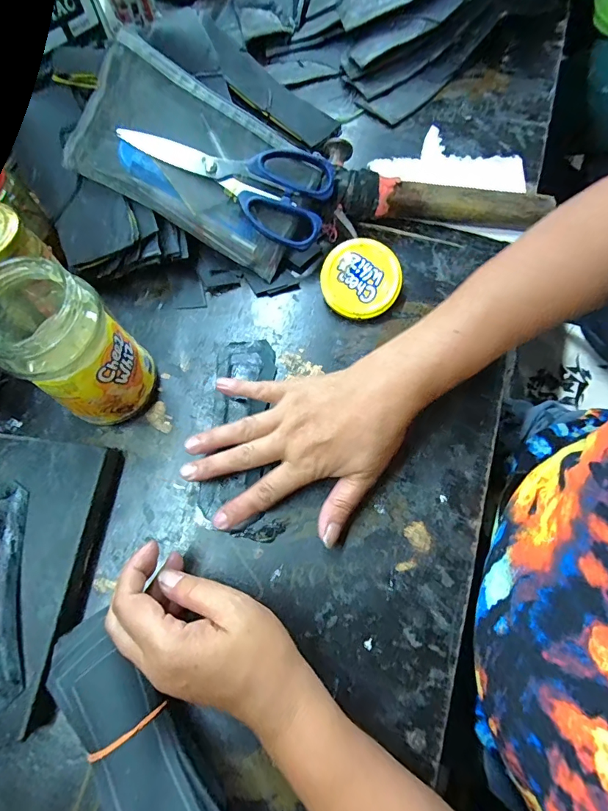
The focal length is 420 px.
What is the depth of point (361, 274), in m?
0.38
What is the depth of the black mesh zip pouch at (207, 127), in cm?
38.8
